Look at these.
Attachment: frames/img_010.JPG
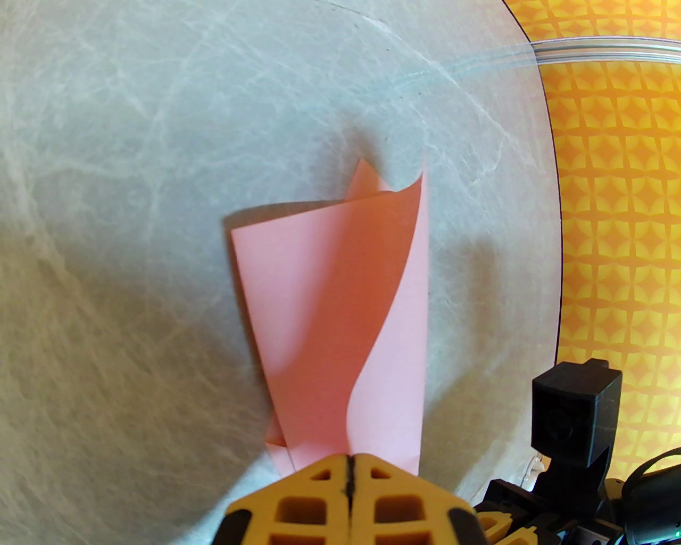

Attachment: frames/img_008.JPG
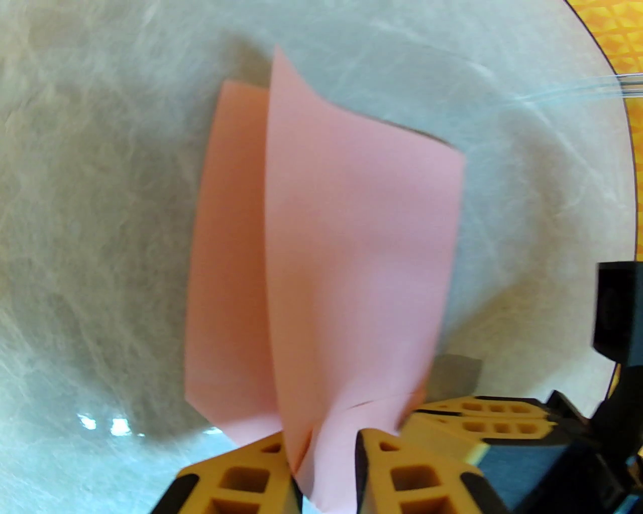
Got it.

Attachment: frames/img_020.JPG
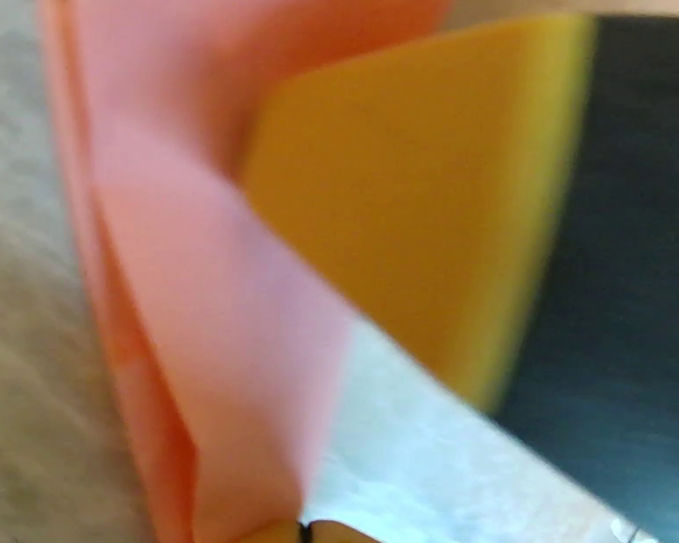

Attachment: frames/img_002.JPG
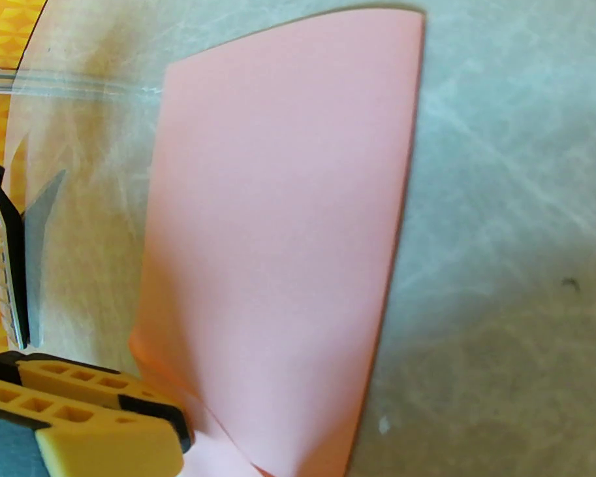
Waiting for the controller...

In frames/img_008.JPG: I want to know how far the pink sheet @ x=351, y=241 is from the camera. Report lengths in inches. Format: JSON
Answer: {"estimate_in": 4.3}
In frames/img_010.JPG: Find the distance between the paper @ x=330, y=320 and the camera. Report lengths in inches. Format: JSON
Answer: {"estimate_in": 4.2}
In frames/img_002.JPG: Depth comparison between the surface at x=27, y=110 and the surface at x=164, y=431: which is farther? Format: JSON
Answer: {"estimate": "surface at x=27, y=110"}
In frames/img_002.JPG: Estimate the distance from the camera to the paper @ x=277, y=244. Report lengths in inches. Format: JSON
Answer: {"estimate_in": 3.8}
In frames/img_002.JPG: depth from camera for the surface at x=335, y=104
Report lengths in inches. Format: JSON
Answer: {"estimate_in": 3.3}
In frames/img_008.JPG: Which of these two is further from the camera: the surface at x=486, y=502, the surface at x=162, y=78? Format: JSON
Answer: {"estimate": "surface at x=162, y=78"}
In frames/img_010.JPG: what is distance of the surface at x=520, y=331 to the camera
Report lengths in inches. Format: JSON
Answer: {"estimate_in": 11.2}
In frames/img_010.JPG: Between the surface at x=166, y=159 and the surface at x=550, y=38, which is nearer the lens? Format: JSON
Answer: {"estimate": "surface at x=166, y=159"}
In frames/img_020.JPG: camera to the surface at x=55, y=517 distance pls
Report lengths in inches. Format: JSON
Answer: {"estimate_in": 2.6}
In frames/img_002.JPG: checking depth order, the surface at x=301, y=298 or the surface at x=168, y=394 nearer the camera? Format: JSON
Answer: {"estimate": "surface at x=301, y=298"}
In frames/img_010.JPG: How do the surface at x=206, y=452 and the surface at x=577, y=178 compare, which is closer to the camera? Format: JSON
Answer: {"estimate": "surface at x=206, y=452"}
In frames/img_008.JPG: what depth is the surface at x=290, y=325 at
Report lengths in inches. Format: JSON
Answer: {"estimate_in": 4.1}
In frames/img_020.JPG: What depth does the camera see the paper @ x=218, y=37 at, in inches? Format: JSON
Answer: {"estimate_in": 2.5}
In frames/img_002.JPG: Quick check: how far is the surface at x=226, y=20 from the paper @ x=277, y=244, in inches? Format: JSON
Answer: {"estimate_in": 2.7}
